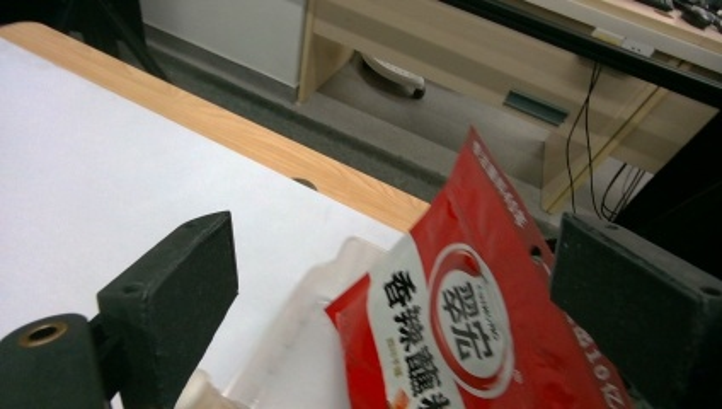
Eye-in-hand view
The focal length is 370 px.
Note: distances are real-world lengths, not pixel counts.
A straight line from the spot at pixel 62,220 to the spot at pixel 646,295 would be 44 cm long.
From the viewpoint of this photo, the spot at pixel 702,69 is 104 cm away.
Depth-wise, the spot at pixel 215,24 exceeds the spot at pixel 552,120 by 25 cm.
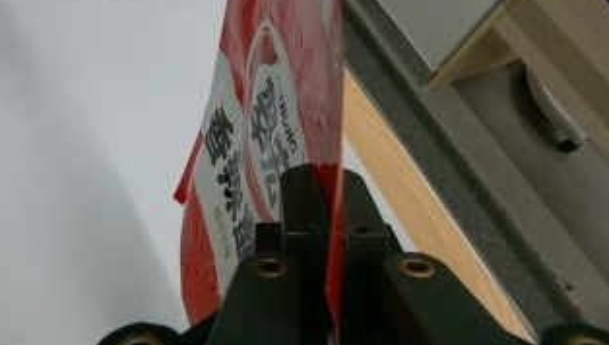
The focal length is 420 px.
A straight line from the thin bag at 278,134 to the spot at pixel 377,12 would be 168 cm long.
From the viewpoint of this photo, the spot at pixel 377,12 is 166 cm away.
Depth-wise, the spot at pixel 600,0 exceeds the spot at pixel 196,26 by 64 cm.
